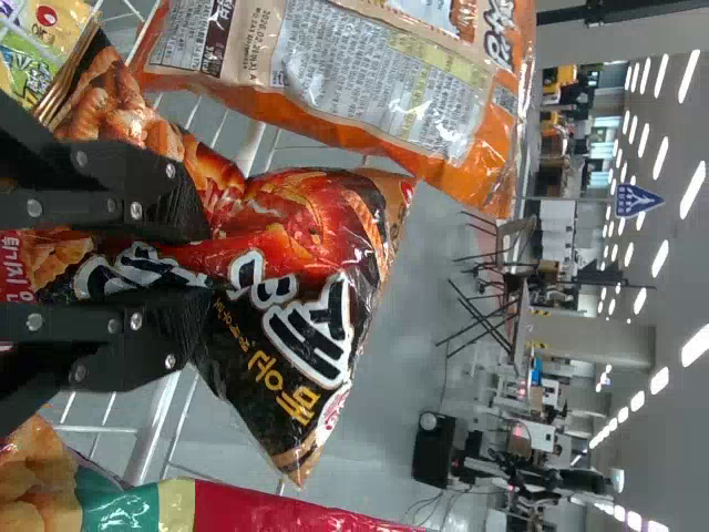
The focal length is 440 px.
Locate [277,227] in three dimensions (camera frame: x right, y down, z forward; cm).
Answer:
(-3.3, -1.4, 17.5)

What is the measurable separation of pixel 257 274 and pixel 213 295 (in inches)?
0.76

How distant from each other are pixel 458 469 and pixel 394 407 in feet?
3.33

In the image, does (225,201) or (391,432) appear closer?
(225,201)

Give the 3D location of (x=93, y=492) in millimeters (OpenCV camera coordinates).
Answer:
(-107, 93, 175)

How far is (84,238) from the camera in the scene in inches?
6.48

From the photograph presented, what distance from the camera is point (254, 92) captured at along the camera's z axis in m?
0.22

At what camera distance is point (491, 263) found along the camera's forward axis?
4853 mm

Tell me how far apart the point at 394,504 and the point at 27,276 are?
12.172 feet

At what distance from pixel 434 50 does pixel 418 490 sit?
13.387 ft

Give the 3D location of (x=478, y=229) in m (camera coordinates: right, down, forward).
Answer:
(1.376, -0.389, 5.073)

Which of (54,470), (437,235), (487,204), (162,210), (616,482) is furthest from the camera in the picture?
(437,235)

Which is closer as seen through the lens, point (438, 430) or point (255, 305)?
point (255, 305)

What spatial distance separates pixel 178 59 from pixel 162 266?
116mm

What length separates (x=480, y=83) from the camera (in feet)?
0.77

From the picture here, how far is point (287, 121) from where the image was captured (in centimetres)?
23.4

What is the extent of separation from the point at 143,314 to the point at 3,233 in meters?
0.07

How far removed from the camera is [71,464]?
0.19 metres

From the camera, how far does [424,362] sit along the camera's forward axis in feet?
12.67

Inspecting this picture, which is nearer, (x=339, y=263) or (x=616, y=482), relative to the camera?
(x=339, y=263)

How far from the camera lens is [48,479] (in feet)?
0.58

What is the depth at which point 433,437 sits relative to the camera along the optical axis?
3.62 m

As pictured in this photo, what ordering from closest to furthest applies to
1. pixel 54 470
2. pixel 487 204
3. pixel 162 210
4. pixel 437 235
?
pixel 162 210
pixel 54 470
pixel 487 204
pixel 437 235
